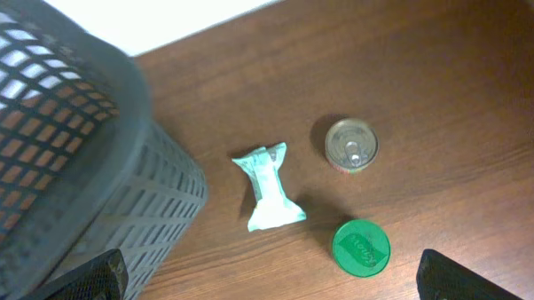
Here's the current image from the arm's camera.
[INFO] the teal packet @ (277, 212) distance along gripper axis: 10.3in
